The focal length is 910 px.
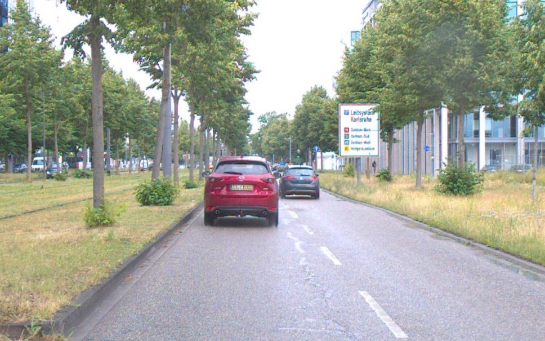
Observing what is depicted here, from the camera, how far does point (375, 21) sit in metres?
58.7

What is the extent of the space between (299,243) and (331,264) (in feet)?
12.1

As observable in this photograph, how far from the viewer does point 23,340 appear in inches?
294

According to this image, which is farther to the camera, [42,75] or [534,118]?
[42,75]

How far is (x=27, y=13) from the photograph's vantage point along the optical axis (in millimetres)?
57364

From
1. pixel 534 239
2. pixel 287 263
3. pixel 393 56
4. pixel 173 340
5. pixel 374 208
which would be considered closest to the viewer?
pixel 173 340

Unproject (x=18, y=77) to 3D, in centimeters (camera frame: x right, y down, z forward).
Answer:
(-1557, -544, 5558)

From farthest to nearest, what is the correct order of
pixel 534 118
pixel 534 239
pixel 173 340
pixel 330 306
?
1. pixel 534 118
2. pixel 534 239
3. pixel 330 306
4. pixel 173 340

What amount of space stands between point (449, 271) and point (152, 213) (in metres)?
11.1

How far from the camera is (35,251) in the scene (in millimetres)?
13493

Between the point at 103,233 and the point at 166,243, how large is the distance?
1298 mm

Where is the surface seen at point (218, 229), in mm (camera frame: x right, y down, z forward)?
(-1256, 1294, 21027)

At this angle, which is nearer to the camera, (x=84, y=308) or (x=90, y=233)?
(x=84, y=308)

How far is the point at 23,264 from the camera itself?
37.5ft

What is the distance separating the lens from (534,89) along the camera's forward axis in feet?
94.0

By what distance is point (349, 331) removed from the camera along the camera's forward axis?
8495 millimetres

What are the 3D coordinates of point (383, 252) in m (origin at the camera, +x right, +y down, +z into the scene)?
(1.94, 1.37, 15.93)

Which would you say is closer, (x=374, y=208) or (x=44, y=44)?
(x=374, y=208)

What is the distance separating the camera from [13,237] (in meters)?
16.5

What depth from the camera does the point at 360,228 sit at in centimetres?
2158

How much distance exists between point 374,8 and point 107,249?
4730 centimetres

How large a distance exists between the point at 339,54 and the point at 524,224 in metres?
40.2

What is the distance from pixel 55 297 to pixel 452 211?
17379 mm
